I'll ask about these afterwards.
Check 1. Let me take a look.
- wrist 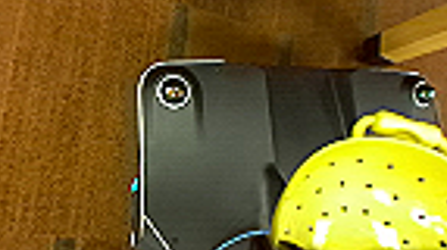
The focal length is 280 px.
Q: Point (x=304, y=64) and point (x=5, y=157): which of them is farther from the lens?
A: Point (x=304, y=64).
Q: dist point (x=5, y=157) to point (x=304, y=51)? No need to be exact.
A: About 838 millimeters.
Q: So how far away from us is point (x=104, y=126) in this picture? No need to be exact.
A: About 689 millimeters.
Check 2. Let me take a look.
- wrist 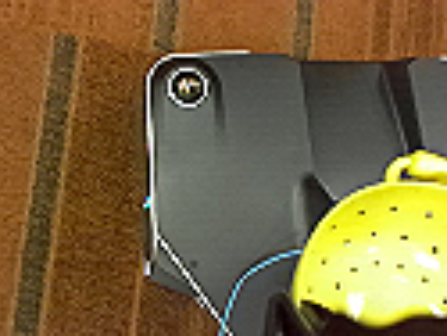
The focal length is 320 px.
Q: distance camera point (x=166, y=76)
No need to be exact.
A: About 445 millimeters.
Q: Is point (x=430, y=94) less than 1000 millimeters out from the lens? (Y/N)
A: Y.
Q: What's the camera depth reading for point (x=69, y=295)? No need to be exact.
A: About 665 millimeters.
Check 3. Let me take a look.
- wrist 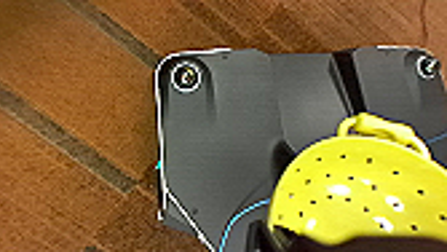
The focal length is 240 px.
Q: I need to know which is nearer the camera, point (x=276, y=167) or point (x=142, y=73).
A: Point (x=276, y=167).
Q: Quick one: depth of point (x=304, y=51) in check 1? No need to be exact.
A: About 878 millimeters.
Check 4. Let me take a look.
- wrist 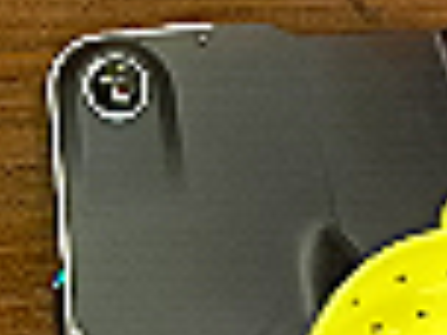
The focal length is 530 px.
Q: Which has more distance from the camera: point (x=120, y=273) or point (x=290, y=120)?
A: Point (x=290, y=120).
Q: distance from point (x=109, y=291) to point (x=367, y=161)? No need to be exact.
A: About 278 millimeters.
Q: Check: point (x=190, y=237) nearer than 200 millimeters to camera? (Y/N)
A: N.
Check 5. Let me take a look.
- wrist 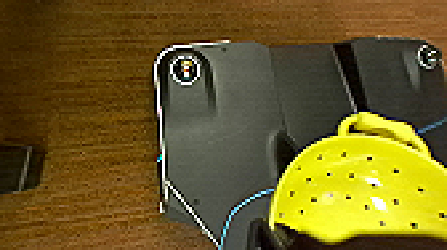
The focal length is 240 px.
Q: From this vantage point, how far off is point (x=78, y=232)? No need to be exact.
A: About 624 millimeters.
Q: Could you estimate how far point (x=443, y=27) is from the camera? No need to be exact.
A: About 941 millimeters.
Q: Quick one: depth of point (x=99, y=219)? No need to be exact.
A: About 642 millimeters.
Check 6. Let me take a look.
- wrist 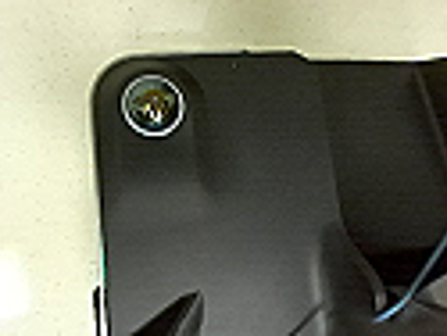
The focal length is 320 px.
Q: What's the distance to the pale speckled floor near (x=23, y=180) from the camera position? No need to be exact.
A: About 539 millimeters.
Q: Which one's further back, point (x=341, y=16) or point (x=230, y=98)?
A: Point (x=341, y=16).
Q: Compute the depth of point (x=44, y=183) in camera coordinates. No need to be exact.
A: About 544 millimeters.
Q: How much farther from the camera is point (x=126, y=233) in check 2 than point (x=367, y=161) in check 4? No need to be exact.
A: 157 millimeters.
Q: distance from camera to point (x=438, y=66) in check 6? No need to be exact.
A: About 407 millimeters.
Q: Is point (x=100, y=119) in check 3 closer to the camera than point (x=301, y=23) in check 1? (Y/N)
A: Y.
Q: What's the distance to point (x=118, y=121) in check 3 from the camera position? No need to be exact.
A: About 674 millimeters.
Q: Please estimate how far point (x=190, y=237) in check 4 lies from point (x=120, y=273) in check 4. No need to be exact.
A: About 64 millimeters.
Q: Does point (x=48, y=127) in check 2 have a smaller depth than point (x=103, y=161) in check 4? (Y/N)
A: N.
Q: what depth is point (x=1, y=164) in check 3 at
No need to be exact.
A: About 611 millimeters.
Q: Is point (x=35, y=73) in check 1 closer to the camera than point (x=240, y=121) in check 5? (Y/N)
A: N.
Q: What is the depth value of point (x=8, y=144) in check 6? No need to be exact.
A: About 538 millimeters.
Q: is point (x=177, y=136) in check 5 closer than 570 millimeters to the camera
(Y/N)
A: Y.
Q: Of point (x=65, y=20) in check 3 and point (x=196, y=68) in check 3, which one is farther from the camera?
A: Point (x=65, y=20) in check 3.
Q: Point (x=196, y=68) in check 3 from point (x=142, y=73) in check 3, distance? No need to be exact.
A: About 311 millimeters.
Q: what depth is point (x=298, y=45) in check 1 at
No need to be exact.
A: About 872 millimeters.
